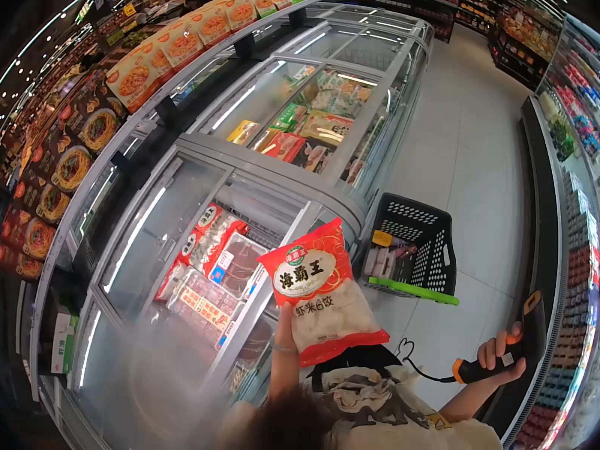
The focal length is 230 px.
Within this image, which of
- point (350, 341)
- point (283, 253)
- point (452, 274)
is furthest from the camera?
point (452, 274)

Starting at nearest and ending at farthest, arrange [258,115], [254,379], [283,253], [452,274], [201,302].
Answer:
1. [283,253]
2. [254,379]
3. [452,274]
4. [201,302]
5. [258,115]

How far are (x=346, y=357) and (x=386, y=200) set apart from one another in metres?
0.738

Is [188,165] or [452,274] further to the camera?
[188,165]

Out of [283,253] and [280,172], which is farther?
[280,172]

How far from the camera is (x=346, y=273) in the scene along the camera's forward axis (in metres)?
0.345

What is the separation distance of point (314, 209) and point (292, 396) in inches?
19.37

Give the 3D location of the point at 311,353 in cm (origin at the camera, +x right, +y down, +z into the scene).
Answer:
(1.8, 22.6, 36.0)

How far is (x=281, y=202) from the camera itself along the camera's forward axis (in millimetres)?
722

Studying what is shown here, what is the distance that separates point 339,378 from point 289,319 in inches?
9.04

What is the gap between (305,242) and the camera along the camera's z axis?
385 mm

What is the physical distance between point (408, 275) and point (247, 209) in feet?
3.254

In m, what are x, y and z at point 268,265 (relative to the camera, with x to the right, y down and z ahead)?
(-0.055, 0.071, 0.404)

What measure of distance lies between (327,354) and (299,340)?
0.184ft

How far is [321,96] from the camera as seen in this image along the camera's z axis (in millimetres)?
1141

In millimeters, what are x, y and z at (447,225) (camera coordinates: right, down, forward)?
(720, 4, 962)

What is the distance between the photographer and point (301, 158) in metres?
0.988

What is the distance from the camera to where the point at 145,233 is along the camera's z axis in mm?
805

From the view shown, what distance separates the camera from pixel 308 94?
116.1 cm

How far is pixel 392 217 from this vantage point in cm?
119.1

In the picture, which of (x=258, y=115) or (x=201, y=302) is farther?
(x=258, y=115)

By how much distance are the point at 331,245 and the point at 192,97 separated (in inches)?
40.72

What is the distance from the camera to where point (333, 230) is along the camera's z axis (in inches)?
14.92
